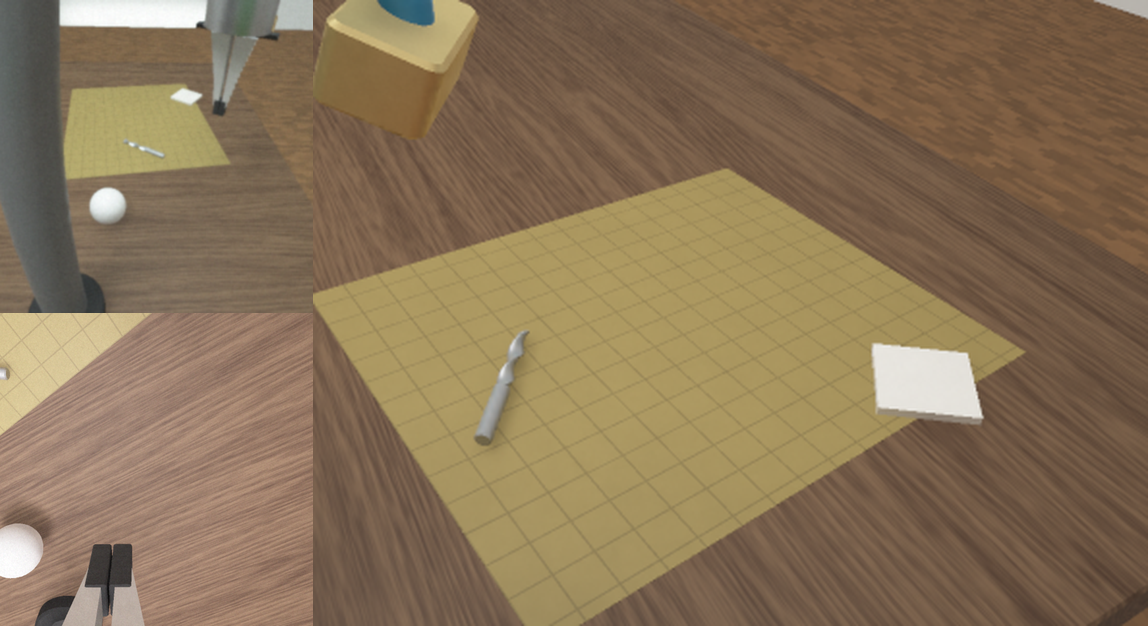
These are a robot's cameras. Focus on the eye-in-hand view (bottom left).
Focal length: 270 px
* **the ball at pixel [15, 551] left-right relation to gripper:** Left
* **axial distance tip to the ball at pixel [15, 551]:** 12.6 cm
